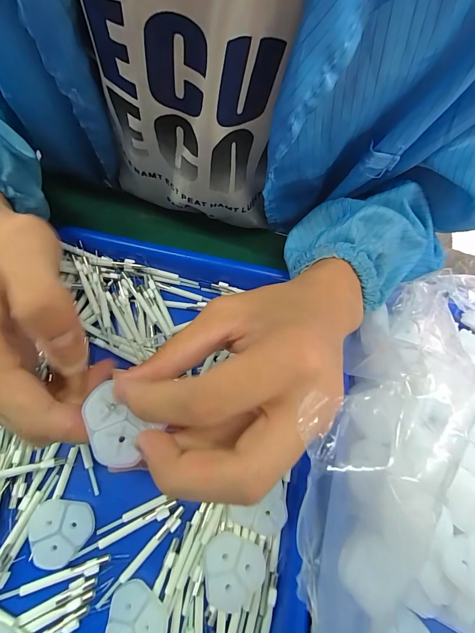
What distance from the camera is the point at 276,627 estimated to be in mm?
194

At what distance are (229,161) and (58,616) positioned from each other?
0.30 m

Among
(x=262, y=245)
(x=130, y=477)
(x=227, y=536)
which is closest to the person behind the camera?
(x=227, y=536)

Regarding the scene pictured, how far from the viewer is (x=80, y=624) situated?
19.2cm

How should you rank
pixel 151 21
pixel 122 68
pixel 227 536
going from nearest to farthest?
pixel 151 21, pixel 122 68, pixel 227 536

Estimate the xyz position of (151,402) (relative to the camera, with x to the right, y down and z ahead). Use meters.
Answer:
(-0.034, 0.034, 0.129)

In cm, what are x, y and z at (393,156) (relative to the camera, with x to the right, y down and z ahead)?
(10.3, -10.6, 21.5)

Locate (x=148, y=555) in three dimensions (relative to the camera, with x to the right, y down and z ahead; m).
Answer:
(-0.057, 0.153, 0.209)

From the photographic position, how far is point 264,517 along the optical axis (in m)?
0.21

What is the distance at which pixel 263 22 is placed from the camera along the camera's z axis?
0.15 m

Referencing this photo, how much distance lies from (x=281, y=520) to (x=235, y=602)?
0.162ft

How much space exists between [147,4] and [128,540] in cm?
29.5

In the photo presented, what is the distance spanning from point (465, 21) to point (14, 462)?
35.5cm

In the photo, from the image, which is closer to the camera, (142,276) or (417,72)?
(417,72)

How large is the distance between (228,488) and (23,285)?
0.360 ft

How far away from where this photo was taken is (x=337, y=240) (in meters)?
0.22

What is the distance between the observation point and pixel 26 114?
9.42 inches

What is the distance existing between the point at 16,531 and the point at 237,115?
292 mm

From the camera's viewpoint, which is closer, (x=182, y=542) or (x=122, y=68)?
(x=122, y=68)

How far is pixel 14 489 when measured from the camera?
8.54 inches

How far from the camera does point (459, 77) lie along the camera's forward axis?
0.550 ft

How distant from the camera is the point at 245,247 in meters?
0.32
